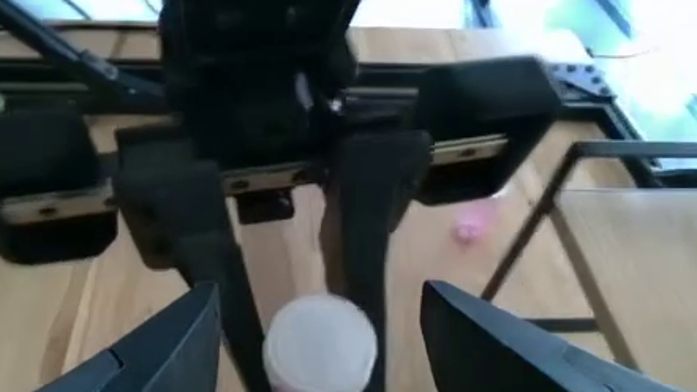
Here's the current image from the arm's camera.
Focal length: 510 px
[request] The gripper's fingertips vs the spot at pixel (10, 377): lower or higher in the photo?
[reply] higher
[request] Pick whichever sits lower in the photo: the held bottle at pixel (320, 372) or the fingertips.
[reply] the held bottle at pixel (320, 372)
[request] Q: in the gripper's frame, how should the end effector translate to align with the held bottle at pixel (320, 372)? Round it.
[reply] 0.00 metres to the left and 0.02 metres down
